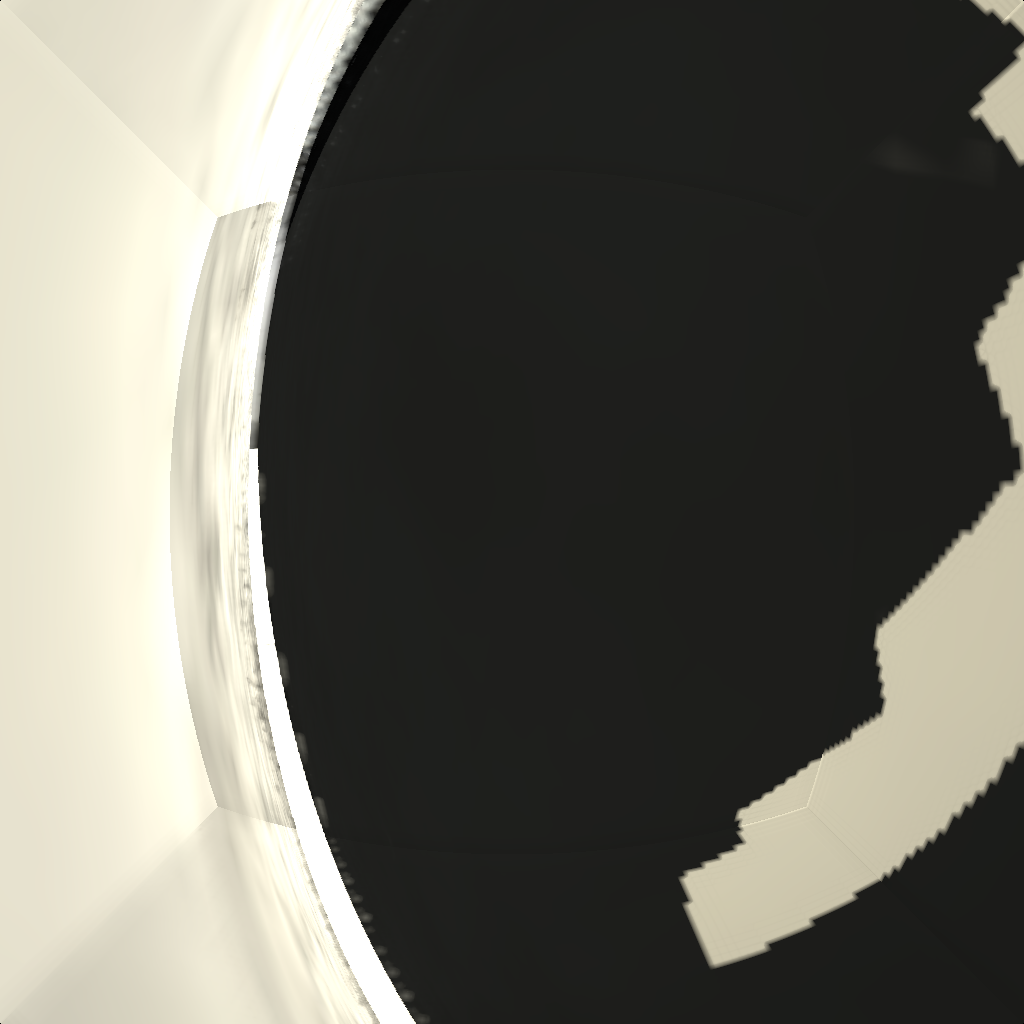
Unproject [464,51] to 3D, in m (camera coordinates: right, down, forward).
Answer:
(-0.035, -0.336, 0.189)

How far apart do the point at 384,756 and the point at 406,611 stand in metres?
0.165

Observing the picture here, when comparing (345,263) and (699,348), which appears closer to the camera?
(699,348)

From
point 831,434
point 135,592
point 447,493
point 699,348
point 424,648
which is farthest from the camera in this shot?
point 424,648

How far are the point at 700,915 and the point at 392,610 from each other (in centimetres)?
22.8

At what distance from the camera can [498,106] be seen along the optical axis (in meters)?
0.152

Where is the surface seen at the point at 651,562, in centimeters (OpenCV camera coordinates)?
(3.3, 1.2, 10.0)

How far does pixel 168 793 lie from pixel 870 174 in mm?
149

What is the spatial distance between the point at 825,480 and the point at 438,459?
16.1 cm

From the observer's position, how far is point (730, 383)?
0.265ft

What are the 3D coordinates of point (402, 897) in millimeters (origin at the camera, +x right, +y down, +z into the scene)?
(-122, 430, 341)

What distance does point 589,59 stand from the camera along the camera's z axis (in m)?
0.100

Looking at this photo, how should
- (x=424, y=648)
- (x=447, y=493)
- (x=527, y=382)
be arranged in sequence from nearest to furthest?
1. (x=527, y=382)
2. (x=447, y=493)
3. (x=424, y=648)

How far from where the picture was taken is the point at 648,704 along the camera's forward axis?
10.0 cm

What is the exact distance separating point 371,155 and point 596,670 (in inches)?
22.70

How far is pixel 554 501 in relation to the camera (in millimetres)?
130

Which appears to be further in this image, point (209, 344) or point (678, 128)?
point (209, 344)

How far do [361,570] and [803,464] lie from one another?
30.7 cm

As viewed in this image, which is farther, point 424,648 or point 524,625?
point 424,648

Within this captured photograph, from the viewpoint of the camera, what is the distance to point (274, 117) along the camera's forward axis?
3.93 inches

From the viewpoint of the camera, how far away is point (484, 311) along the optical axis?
16.2cm

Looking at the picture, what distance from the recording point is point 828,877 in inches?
2.04

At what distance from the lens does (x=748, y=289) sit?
0.074m
